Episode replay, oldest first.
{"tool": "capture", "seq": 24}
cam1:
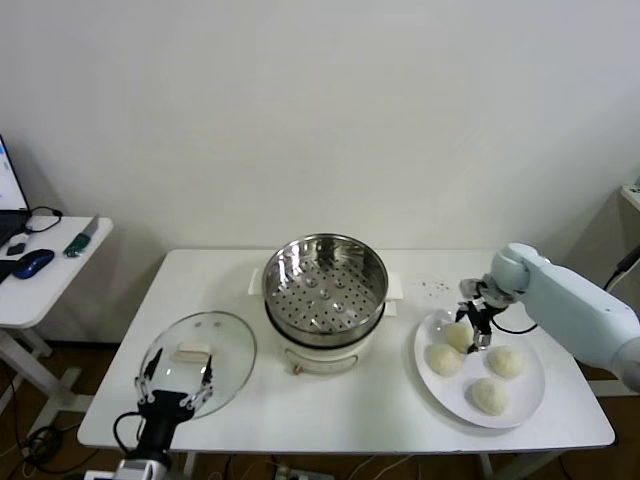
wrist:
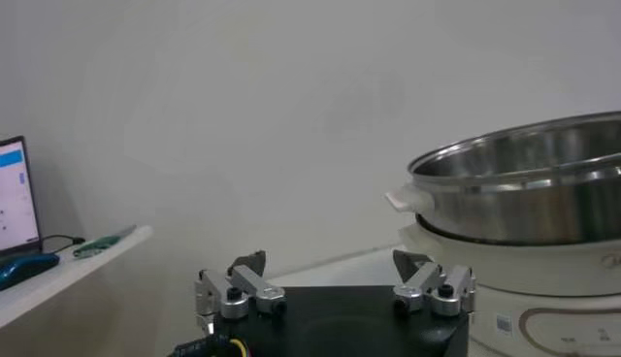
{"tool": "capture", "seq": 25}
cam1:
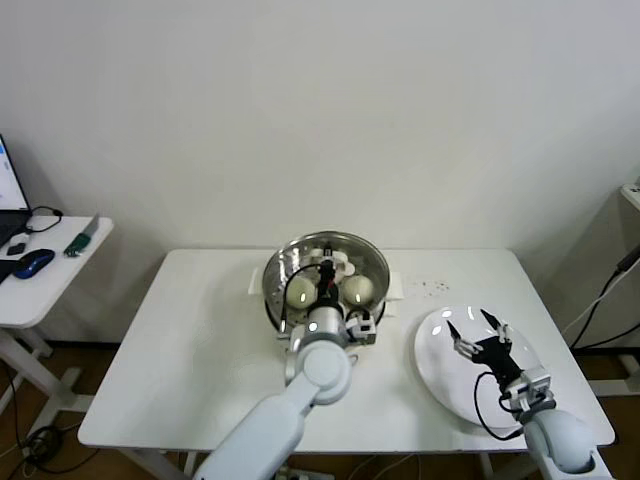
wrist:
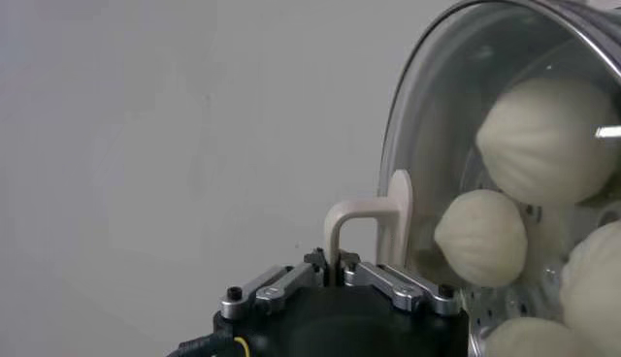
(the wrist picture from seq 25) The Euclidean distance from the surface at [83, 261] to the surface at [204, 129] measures 29.2 cm.
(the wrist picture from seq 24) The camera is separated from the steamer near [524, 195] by 28.5 cm.
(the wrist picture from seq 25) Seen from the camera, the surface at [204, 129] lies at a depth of 48.9 cm.
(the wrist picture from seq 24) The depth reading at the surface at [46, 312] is 77.4 cm.
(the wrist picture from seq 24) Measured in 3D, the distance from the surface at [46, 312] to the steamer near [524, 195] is 102.6 cm.
